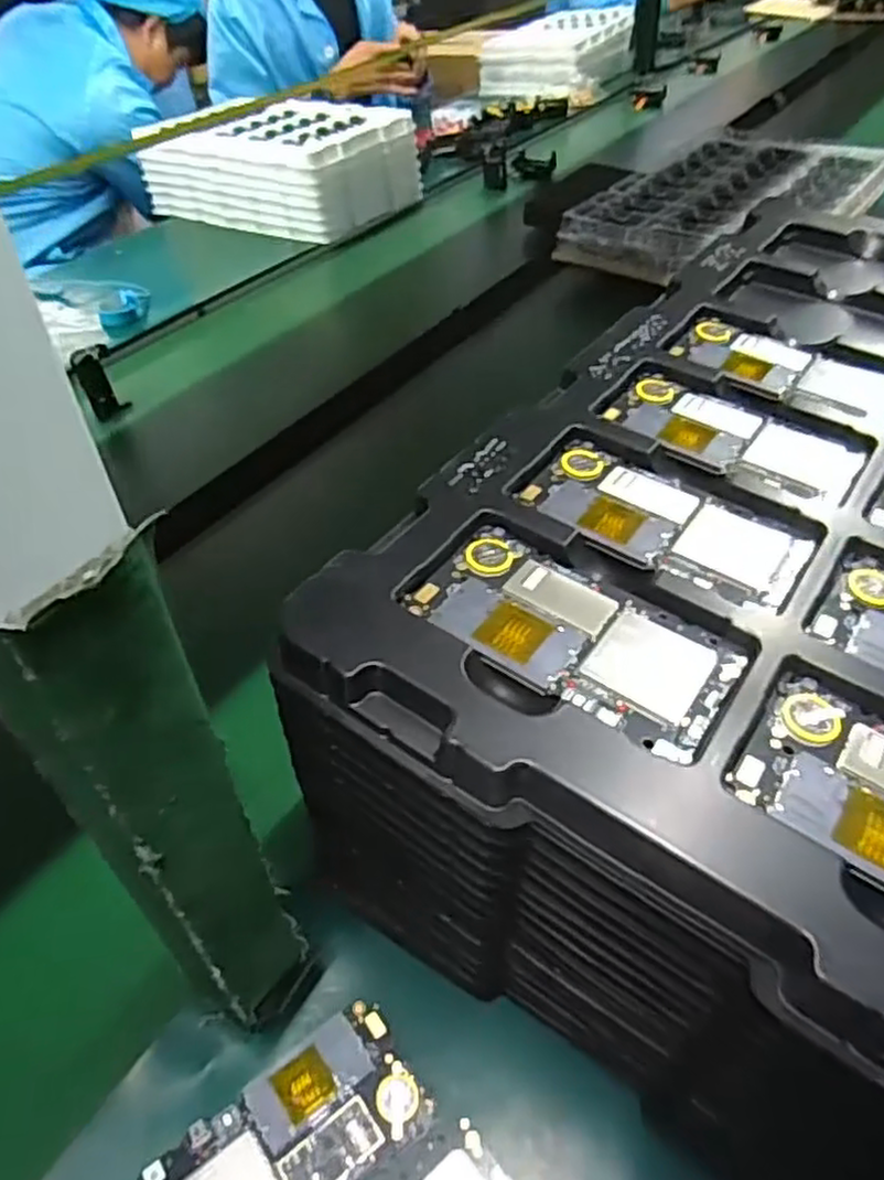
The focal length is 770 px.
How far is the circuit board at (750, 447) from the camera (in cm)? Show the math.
Opposite edges: (614, 399), (853, 486)
Physical span ~ 13.1 cm
Apparent span = sqrt((853 - 614)**2 + (486 - 399)**2) = 254 px
Distance from the camera = focal length * physical span / apparent span = 770 * 13.1 / 254 = 39.7 cm
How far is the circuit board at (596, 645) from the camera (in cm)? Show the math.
Opposite edges: (430, 571), (716, 719)
Physical span ~ 12.8 cm
Apparent span = sqrt((716 - 430)**2 + (719 - 571)**2) = 322 px
Distance from the camera = focal length * physical span / apparent span = 770 * 12.8 / 322 = 30.6 cm
